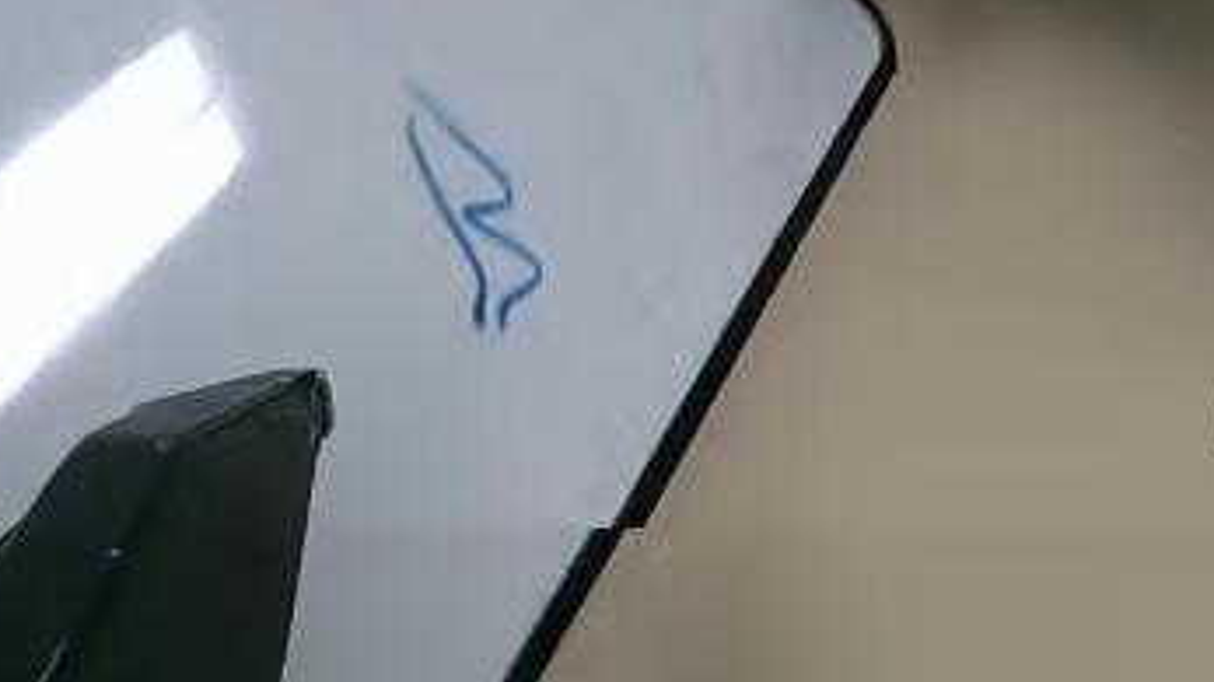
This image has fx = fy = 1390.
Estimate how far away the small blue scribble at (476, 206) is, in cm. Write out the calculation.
Actual size ≈ 3.5 cm
Endpoints: (438, 101), (513, 309)
Apparent size = √((513 − 438)² + (309 − 101)²) = 221 px
Distance = focal length × actual size / apparent size = 1390 × 3.5 / 221 = 22.0 cm
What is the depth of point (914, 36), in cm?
32.4
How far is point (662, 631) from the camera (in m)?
0.204
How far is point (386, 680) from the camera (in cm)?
17.1
